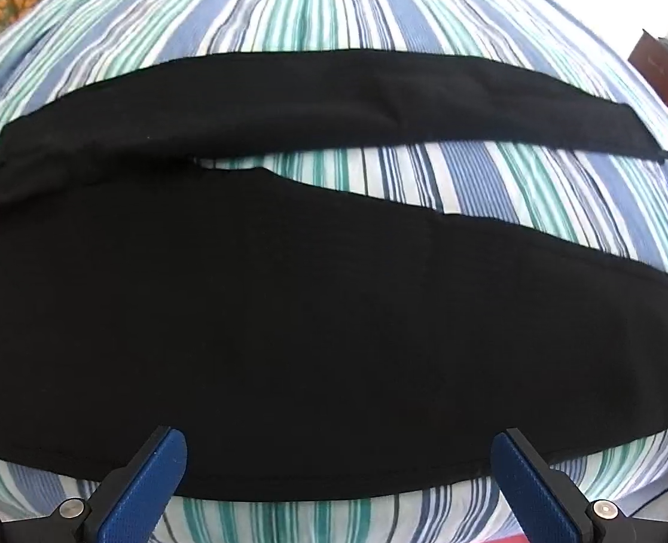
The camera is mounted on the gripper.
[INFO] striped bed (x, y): (341, 7)
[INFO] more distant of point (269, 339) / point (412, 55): point (412, 55)
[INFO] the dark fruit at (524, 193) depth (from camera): no dark fruit in view
